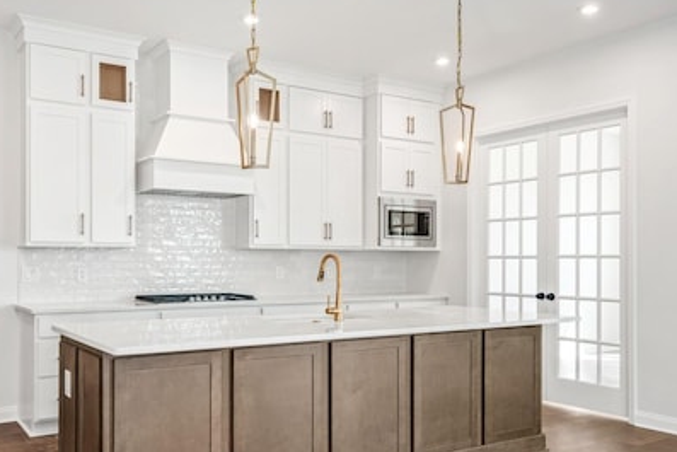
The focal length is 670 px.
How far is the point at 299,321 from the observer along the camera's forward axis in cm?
365

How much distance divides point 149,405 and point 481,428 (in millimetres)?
2034

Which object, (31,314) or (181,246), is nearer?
(31,314)

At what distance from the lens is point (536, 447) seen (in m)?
4.12

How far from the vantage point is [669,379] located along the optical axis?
4769 millimetres

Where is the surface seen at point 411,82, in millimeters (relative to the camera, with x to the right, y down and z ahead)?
(668, -1326, 6413)

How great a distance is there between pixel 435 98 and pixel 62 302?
3932 mm

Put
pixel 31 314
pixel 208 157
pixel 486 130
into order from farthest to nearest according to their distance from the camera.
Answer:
1. pixel 486 130
2. pixel 208 157
3. pixel 31 314

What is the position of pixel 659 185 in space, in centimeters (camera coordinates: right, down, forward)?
(220, -27, 489)

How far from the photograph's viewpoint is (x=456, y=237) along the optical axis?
6433 mm

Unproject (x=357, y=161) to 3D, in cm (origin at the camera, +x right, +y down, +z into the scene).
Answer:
(16, -59, 629)

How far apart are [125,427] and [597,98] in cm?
422

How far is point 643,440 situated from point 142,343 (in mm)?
3455

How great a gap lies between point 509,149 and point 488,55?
0.84 m

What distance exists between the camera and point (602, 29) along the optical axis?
16.8 ft

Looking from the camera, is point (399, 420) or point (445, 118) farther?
point (445, 118)

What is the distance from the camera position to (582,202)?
539 cm

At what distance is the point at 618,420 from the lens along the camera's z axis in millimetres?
5000

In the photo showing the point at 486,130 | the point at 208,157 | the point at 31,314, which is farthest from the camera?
the point at 486,130

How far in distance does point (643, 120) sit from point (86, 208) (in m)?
4.02

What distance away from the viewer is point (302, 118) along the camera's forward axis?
5.95m

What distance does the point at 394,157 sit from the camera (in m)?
6.32

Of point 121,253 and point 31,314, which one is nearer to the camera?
point 31,314
